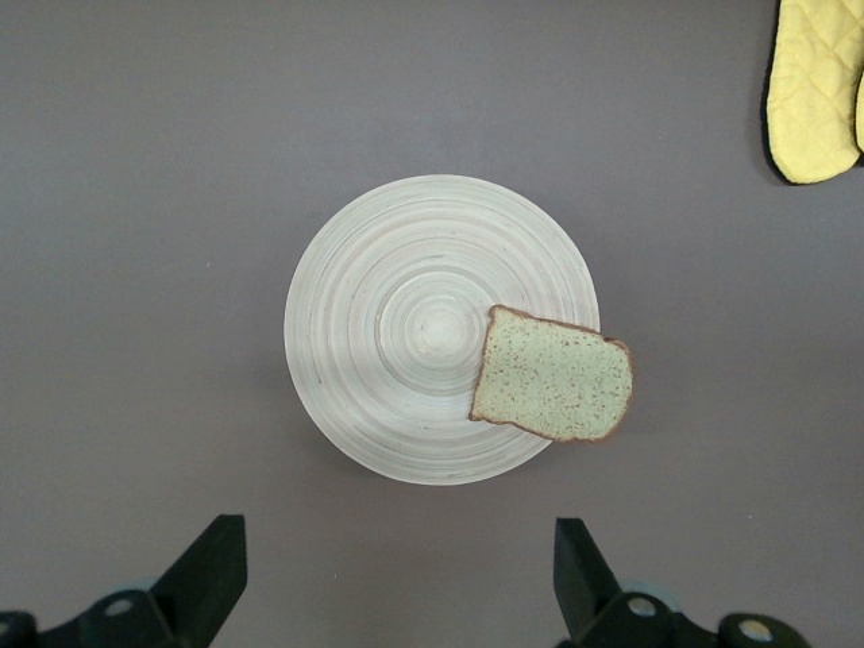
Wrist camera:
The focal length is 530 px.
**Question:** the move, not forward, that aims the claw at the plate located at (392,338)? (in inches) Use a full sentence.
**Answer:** The gripper is lined up with the plate once it moves 1.4 inches left and 0.9 inches up.

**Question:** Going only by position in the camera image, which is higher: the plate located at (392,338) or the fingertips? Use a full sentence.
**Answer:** The plate located at (392,338) is higher in the camera image.

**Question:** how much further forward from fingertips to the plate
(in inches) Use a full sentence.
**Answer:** Depth-wise, along the approach, the plate lies in front of the fingers by 14.5 inches.

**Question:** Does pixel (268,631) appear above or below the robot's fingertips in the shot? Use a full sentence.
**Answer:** In the shot, pixel (268,631) is below the robot's fingertips.

